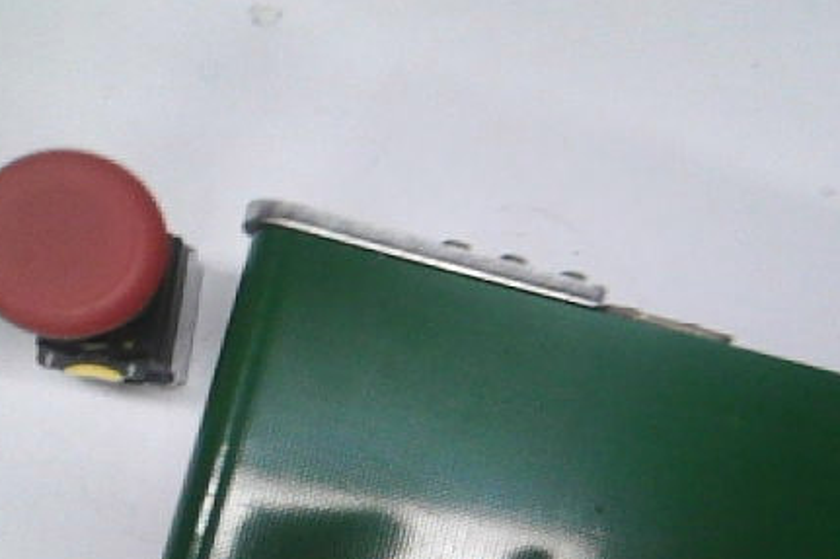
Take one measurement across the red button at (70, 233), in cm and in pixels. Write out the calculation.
Real size ≈ 3.7 cm
Edge pixels: (21, 324), (110, 161)
Apparent size = sqrt((110 - 21)^2 + (324 - 161)^2) = 186 px
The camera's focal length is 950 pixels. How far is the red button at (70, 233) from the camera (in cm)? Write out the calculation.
Depth = focal length * real size / apparent size = 950 * 3.7 / 186 = 18.9 cm
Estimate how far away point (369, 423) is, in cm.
20.5
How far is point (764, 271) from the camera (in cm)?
30.1
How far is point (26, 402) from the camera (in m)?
0.255
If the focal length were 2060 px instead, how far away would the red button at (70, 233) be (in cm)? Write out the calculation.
Depth = focal length * real size / apparent size = 2060 * 3.7 / 186 = 41.0 cm
